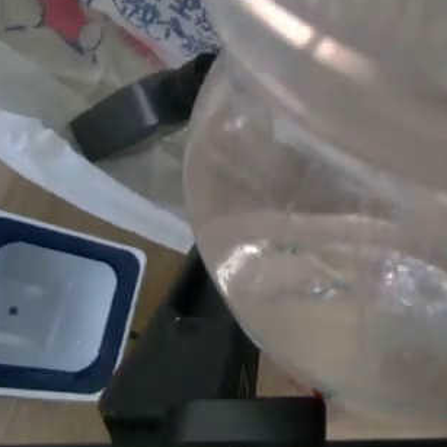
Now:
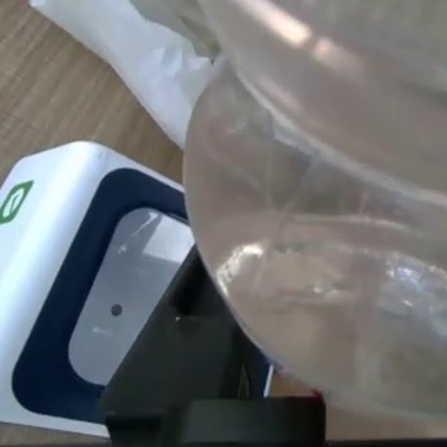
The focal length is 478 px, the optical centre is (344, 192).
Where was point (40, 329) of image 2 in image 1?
out of view
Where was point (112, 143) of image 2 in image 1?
[3, 188]
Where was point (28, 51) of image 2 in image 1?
out of view
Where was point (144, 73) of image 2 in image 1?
[7, 144]
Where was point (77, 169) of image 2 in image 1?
out of view
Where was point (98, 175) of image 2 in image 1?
out of view
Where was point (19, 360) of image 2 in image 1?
out of view
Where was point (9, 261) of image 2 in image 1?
out of view
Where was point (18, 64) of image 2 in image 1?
out of view
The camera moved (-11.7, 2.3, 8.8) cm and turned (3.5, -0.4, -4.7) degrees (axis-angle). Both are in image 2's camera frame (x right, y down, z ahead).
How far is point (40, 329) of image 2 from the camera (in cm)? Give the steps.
In image 1: out of view, so can't triangulate
Estimated depth ≈ 16.6 cm
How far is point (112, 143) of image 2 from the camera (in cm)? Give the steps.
In image 1: (3, 188)
Lens distortion: small
Corrected for the turn = (3, 188) rotated by (-3.5, 0.4, 4.7) degrees = (8, 189)
Disparity in x = 8 - 112 = -104 px
Pixels from centre = 8 - 344 = -336 px
Depth = (focal length * move right - pixels from centre * move ahead) / disparity = (478 * (-11.7) - (-336) * 8.8) / (-104) = (-5592.6 - (-2956.8)) / (-104) = -2635.8 / (-104) = 25.3 cm
